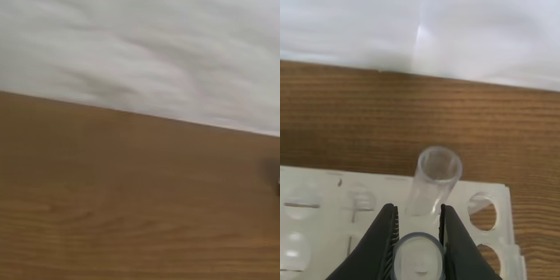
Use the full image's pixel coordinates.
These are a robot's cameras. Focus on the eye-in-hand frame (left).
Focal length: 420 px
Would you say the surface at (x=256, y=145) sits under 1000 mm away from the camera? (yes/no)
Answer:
Yes
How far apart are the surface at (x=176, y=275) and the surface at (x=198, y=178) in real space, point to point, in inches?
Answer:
Approx. 7 in
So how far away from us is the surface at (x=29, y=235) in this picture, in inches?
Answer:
Approx. 14 in
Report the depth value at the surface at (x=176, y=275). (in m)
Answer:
Approx. 0.35 m
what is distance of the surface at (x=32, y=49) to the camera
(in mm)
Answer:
Approx. 609 mm
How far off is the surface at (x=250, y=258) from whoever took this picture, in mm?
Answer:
Approx. 378 mm
